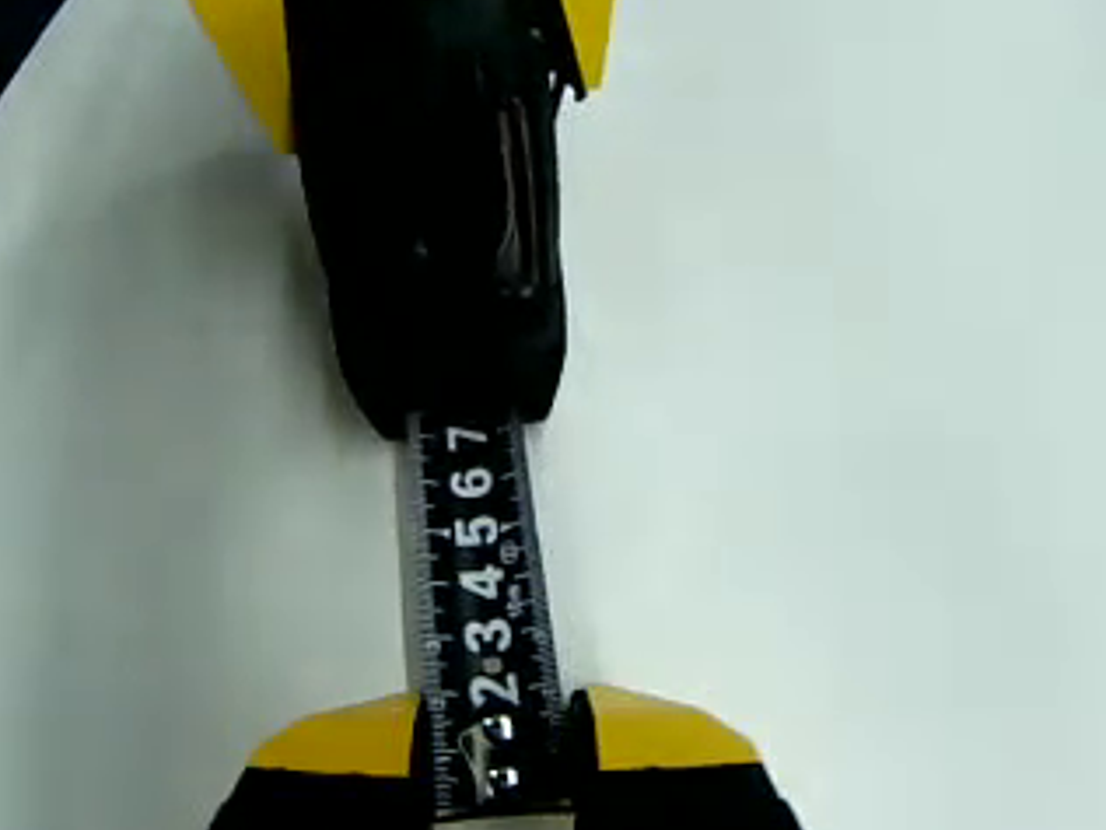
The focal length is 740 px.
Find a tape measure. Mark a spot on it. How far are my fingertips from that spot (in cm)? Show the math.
Where the fingertips would meet: at (529, 685), depth ≈ 12.5 cm
Tape measure: at (491, 691), depth ≈ 11.1 cm
Ahead = object depth - fingertip depth = 11.1 - 12.5 = -1.4 cm
Right of the fingertips ≈ -0.7 cm
Down from the fingertips ≈ -0.6 cm
Straight-line distance = √(ahead² + right² + down²) = √((-1.4)² + (-0.7)² + (-0.6)²) = 1.7 cm
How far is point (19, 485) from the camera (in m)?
0.154
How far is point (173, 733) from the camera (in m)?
0.122
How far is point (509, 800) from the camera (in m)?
0.101
